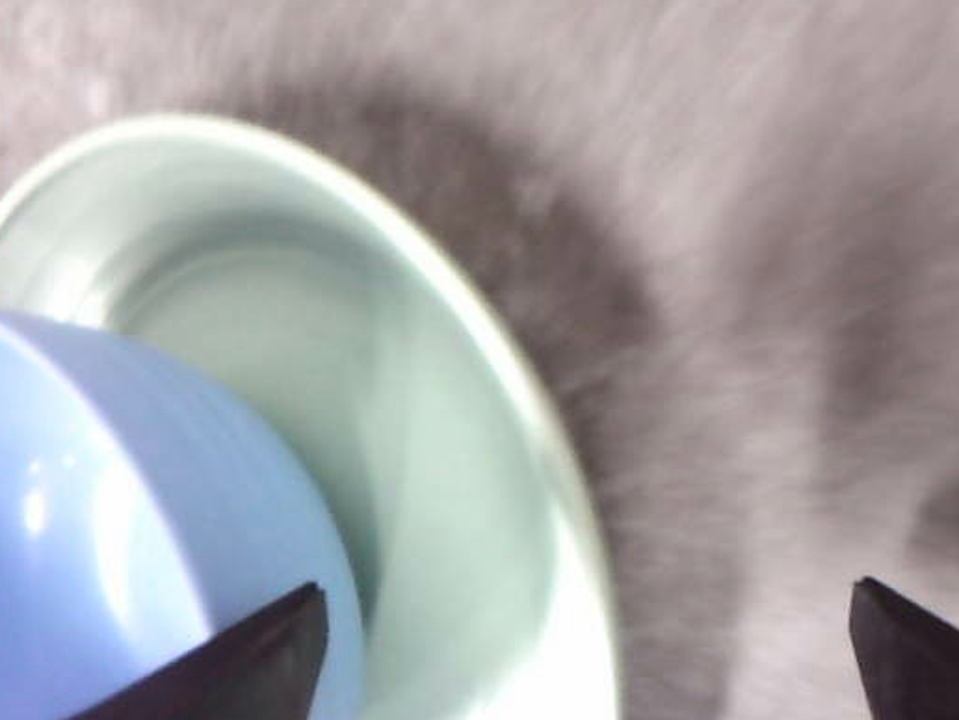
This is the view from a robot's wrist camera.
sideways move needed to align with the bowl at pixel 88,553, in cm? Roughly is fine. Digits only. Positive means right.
-12
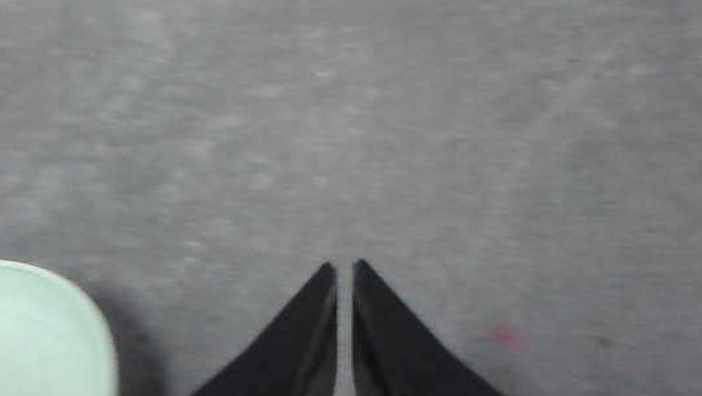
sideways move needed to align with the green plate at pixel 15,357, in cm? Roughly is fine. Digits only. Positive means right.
-14
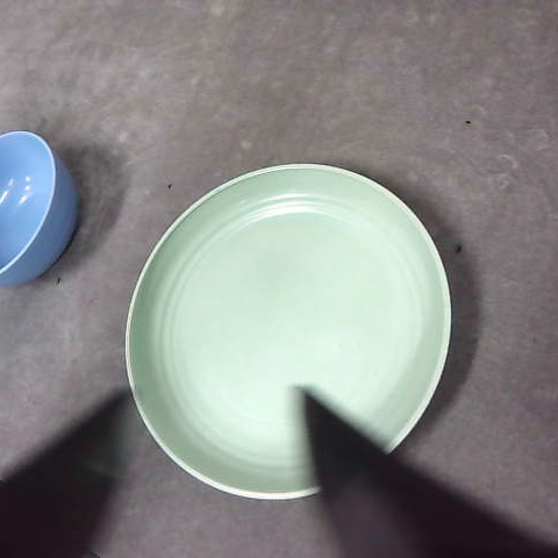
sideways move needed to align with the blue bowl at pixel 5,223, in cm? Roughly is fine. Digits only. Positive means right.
-19
